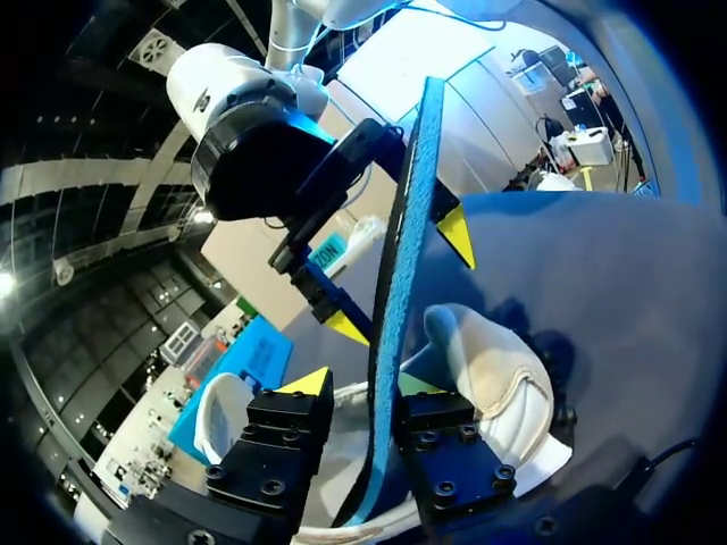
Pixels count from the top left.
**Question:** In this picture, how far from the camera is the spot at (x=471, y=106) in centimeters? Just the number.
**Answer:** 166.8

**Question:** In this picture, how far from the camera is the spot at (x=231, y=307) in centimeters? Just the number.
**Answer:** 610.4

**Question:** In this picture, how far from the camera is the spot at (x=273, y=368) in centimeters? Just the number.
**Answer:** 53.7

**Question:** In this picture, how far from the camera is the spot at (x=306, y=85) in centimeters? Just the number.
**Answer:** 22.7

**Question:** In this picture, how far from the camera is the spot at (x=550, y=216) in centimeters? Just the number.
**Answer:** 23.4

